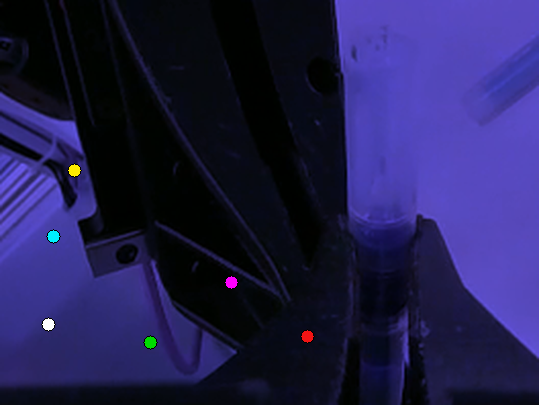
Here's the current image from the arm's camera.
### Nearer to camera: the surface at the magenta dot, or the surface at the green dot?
Should be the surface at the magenta dot.

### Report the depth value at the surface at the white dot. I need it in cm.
The camera is 76.2cm from the surface at the white dot.

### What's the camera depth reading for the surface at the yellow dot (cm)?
Depth: 84.6cm.

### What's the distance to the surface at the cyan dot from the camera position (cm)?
Depth: 83.3cm.

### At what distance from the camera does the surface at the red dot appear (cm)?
9.4cm or so.

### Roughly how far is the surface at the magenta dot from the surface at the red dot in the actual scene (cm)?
Roughly 11.2cm.

